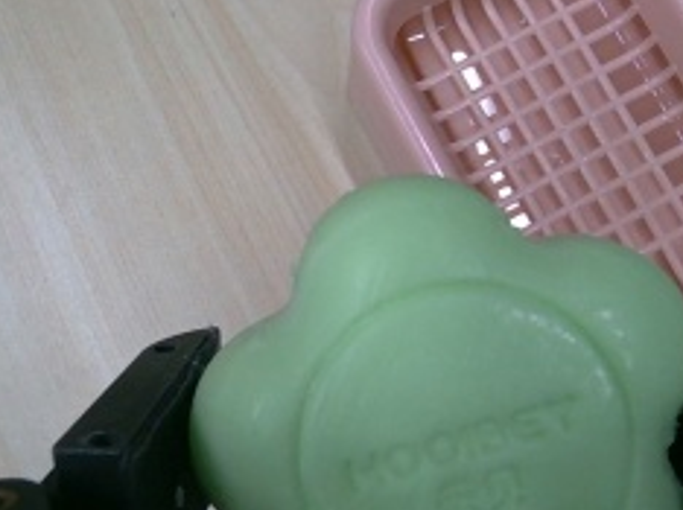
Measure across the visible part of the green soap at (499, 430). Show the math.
Real size ≈ 5.1 cm
Edges: (194, 410), (668, 442)
Size in the image = √((668 - 194)² + (442 - 410)²) = 475 px
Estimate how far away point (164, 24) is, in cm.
19.4
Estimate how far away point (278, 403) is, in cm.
6.4
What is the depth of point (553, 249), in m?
0.07
